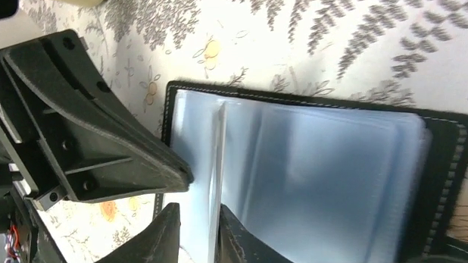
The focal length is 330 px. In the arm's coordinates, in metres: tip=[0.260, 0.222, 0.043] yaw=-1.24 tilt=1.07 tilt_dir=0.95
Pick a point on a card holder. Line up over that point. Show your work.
Card holder: at (448, 129)
Spot straight below the gripper: (238, 202)
Offset right in the picture ≈ 0.087 m
Offset up in the picture ≈ 0.034 m
Picture right, in the arm's axes = (cos(yaw), sin(yaw)) = (cos(-1.24), sin(-1.24)) = (0.325, -0.946)
Picture up, in the arm's axes = (-sin(yaw), cos(yaw)) = (0.946, 0.325)
Move = offset right * picture right + offset up * picture up = 0.087 * (0.325, -0.946) + 0.034 * (0.946, 0.325) = (0.060, -0.071) m
Target = tip + move = (0.260, 0.222) + (0.060, -0.071) = (0.320, 0.151) m
Length of the move = sqrt(0.060^2 + (-0.071)^2) = 0.093 m
Already lined up (within 0.02 m)? 0.093 >= 0.02, so no
